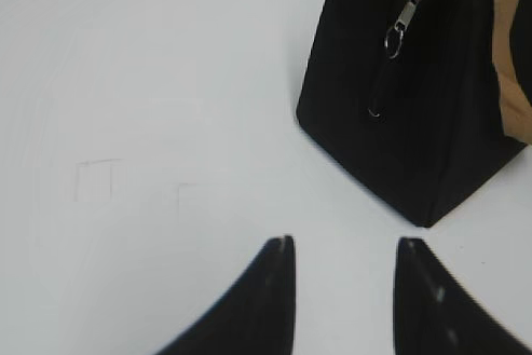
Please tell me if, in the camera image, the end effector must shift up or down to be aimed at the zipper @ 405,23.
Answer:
It has to go up to point at the zipper @ 405,23.
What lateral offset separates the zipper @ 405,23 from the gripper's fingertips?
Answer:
Just about 1.4 inches right.
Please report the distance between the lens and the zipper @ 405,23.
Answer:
Maybe 12.3 inches.
